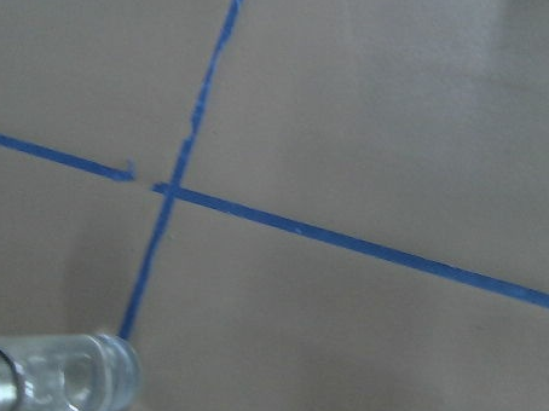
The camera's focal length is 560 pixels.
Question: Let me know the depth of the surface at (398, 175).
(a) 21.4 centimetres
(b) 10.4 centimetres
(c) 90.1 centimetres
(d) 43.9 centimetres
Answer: d

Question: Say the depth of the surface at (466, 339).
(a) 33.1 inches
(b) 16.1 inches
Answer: b

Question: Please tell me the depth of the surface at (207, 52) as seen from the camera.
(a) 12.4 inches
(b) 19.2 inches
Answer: b

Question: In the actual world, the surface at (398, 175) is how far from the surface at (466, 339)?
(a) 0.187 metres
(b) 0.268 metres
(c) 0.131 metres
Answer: c

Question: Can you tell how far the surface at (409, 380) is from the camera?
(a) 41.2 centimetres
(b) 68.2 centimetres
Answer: a

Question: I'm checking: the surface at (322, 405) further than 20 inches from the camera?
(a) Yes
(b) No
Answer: b

